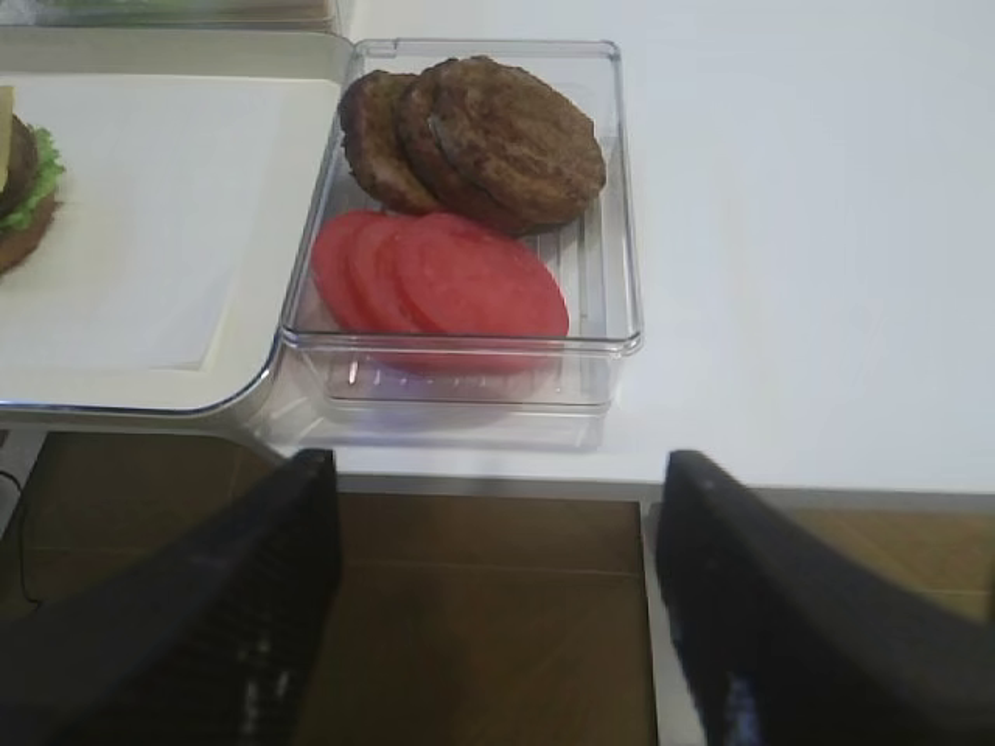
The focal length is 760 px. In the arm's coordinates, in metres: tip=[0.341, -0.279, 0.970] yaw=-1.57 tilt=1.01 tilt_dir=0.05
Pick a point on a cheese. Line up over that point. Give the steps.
Cheese: at (5, 89)
Where the gripper would land: (527, 707)
Gap right in the image ≈ -0.242 m
Gap up in the image ≈ 0.262 m
Image right, in the arm's axes = (cos(yaw), sin(yaw)) = (cos(-1.57), sin(-1.57)) = (0.001, -1.000)
Image up, in the arm's axes = (-sin(yaw), cos(yaw)) = (1.000, 0.001)
Move = gap right · image right + gap up · image up = -0.242 · (0.001, -1.000) + 0.262 · (1.000, 0.001) = (0.262, 0.242) m
Target = tip + move = (0.341, -0.279) + (0.262, 0.242) = (0.603, -0.037) m
Distance to move = √(0.262² + 0.242²) = 0.357 m
Lined up already (within 0.02 m)? 0.357 ≥ 0.02, so no
